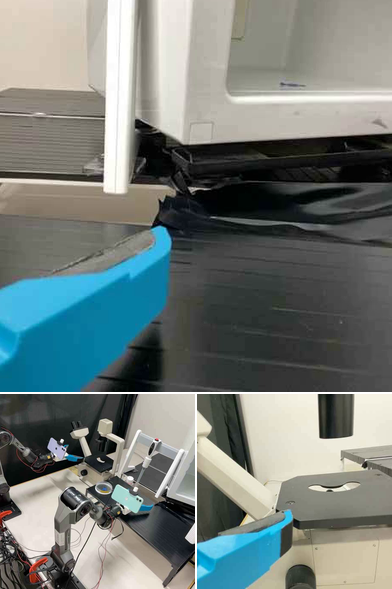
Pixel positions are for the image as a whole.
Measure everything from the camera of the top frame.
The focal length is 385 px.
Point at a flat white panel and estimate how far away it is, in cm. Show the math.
Position in the image: (122, 93)
Edge pixels: (105, 87), (135, 88)
Size in pixels = sqrt((135 - 105)^2 + (88 - 87)^2) = 30 px
True size ≈ 2.1 cm
Distance from the camera = focal length * true size / size in pixels = 385 * 2.1 / 30 = 26.9 cm
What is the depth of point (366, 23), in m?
0.46
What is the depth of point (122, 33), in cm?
27.1
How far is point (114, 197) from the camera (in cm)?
36.5
